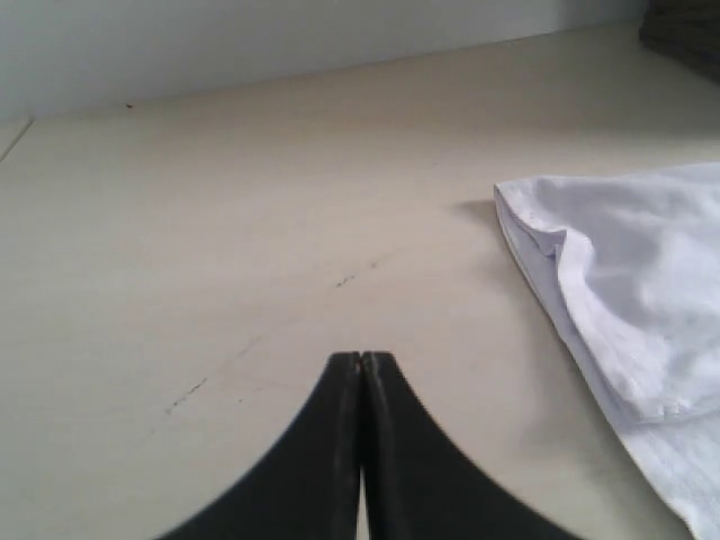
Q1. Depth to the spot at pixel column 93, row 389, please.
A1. About 32.8 centimeters

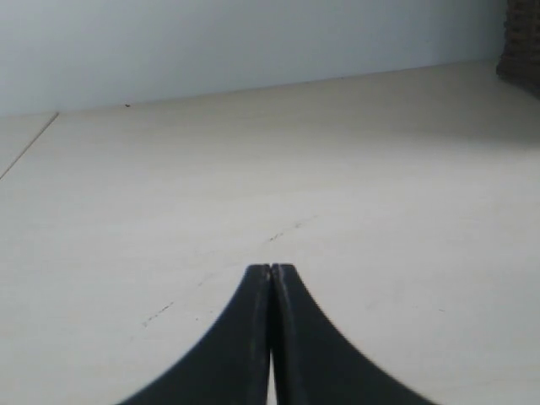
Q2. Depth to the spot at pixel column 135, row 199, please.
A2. About 44.9 centimeters

